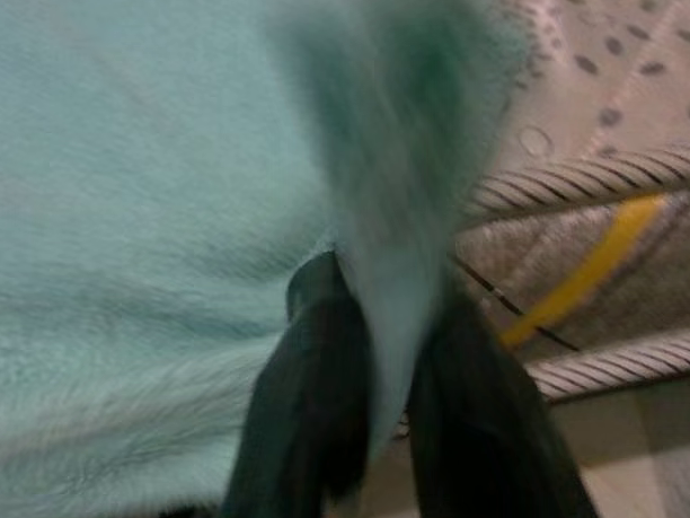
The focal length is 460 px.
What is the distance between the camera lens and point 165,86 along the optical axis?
10.5 centimetres

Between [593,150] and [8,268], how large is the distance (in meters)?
0.139

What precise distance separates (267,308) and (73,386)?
0.037 meters

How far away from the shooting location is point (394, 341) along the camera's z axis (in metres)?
0.069

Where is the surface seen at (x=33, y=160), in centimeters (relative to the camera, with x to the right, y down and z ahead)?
(-6.7, -2.1, 9.7)

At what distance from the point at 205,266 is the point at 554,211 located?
0.084 metres

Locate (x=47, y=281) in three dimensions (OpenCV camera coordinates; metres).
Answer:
(-0.056, 0.004, 0.086)

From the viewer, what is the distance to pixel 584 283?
0.128 meters

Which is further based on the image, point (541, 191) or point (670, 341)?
point (670, 341)

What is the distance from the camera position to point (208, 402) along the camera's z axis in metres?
0.085

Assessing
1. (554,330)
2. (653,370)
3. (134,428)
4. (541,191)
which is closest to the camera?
(134,428)

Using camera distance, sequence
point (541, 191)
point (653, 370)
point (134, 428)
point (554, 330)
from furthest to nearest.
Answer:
point (653, 370) > point (554, 330) > point (541, 191) > point (134, 428)

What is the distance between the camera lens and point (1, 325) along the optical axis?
0.273ft

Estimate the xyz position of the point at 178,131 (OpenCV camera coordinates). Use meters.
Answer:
(-0.037, -0.028, 0.101)

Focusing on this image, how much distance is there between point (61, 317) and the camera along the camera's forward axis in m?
0.085

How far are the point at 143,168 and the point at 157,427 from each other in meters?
0.052

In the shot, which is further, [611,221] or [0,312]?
[611,221]

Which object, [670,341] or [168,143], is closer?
[168,143]

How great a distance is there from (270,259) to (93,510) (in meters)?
0.058

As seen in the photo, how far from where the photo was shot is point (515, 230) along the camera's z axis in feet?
0.375

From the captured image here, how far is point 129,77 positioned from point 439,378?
0.096 metres

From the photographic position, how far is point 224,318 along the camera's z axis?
0.288 ft

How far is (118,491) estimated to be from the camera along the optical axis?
0.087m
